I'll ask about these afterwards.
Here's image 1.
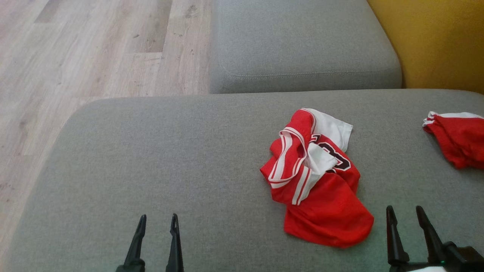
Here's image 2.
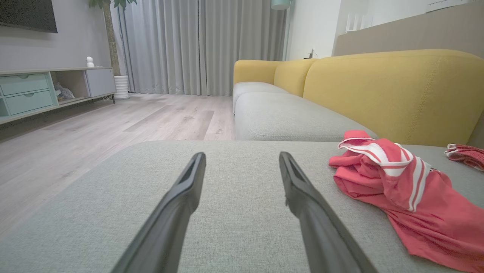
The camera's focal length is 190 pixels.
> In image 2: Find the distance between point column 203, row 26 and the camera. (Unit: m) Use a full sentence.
The depth of point column 203, row 26 is 3.29 m.
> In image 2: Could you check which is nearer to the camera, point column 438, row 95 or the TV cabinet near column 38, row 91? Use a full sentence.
Checking point column 438, row 95 against the TV cabinet near column 38, row 91, the one with less depth is point column 438, row 95.
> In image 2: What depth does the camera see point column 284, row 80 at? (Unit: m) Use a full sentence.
Point column 284, row 80 lies at roughly 2.27 m from the camera.
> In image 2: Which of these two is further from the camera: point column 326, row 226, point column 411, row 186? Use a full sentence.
From the camera's viewpoint, the farther of point column 326, row 226 and point column 411, row 186 is point column 411, row 186.
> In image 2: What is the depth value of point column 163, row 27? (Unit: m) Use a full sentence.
The camera sees point column 163, row 27 at a depth of 3.25 m.
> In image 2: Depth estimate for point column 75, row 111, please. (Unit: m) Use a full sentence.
The camera sees point column 75, row 111 at a depth of 2.21 m.
